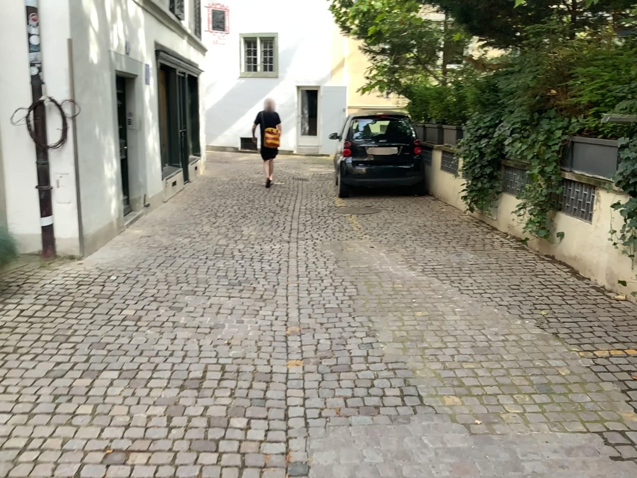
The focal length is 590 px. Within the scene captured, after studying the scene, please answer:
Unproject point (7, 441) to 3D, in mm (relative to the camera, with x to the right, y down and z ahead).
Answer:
(-1383, 901, 2597)

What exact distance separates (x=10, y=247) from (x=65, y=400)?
1.92m

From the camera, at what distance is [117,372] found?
3307 millimetres

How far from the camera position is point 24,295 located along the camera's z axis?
4502 millimetres

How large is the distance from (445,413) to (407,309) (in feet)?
5.16

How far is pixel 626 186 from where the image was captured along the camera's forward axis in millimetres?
4474

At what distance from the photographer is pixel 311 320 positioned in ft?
13.9

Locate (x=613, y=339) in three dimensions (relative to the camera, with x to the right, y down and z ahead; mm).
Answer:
(1936, 664, 3897)

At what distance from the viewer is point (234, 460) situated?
2526mm

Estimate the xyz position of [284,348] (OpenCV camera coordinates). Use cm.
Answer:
(-22, 70, 375)

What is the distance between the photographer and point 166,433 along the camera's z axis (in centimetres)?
272

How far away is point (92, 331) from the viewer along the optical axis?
3.88 metres

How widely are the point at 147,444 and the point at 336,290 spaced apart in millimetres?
2570

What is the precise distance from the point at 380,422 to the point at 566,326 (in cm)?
193

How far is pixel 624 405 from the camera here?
3.04 m

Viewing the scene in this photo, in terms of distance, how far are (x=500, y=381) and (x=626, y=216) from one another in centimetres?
199

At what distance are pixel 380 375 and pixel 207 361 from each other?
3.37 feet

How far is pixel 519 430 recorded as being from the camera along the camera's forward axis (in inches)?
110
